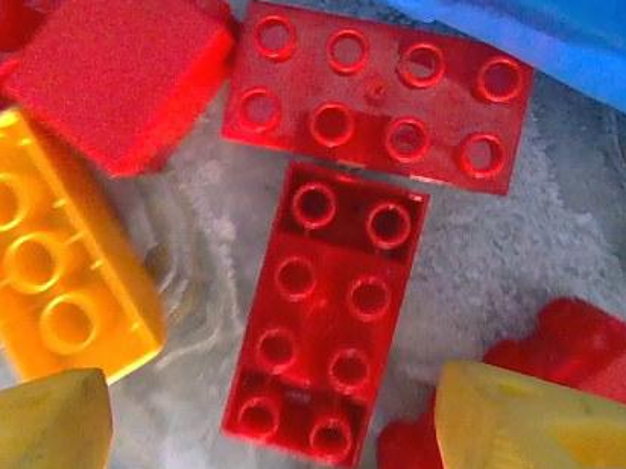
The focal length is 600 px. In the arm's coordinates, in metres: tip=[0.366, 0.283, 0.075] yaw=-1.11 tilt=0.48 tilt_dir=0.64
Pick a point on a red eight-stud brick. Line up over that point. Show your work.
Red eight-stud brick: at (330, 307)
Spot straight below the gripper: (289, 338)
Error right in the picture ~ 0.010 m
Error up in the picture ~ 0.006 m
Picture right, in the arm's axes = (cos(yaw), sin(yaw)) = (cos(-1.11), sin(-1.11)) = (0.445, -0.896)
Picture up, in the arm's axes = (-sin(yaw), cos(yaw)) = (0.896, 0.445)
Move = error right * picture right + error up * picture up = 0.010 * (0.445, -0.896) + 0.006 * (0.896, 0.445) = (0.010, -0.006) m
Target = tip + move = (0.366, 0.283) + (0.010, -0.006) = (0.376, 0.277) m
Distance to move = sqrt(0.010**2 + (-0.006)**2) = 0.012 m
Lined up already (within 0.02 m)? 0.012 < 0.02, so yes
